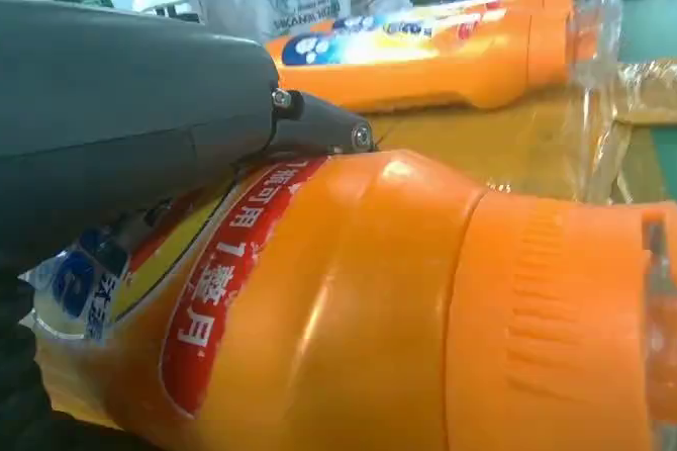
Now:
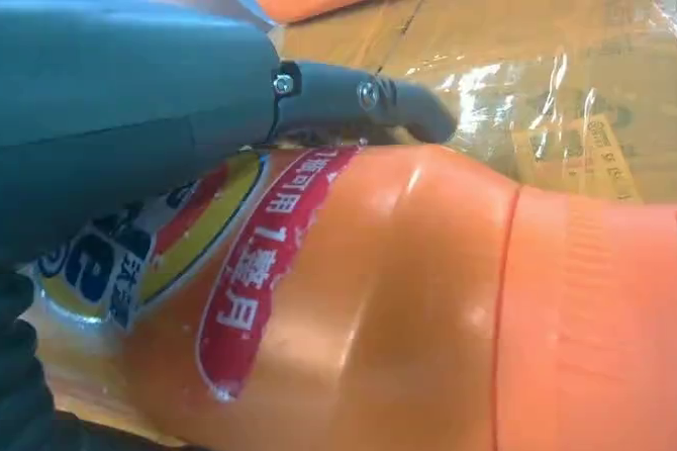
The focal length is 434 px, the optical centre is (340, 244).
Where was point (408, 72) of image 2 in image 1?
hidden
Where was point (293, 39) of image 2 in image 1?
hidden
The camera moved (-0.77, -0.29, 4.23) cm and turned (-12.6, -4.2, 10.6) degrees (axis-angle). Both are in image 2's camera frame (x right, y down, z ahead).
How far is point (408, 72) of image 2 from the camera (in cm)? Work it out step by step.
In image 1: hidden, so can't triangulate
Estimated depth ≈ 23.4 cm
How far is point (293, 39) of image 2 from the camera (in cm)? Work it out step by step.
In image 1: hidden, so can't triangulate
Estimated depth ≈ 32.2 cm
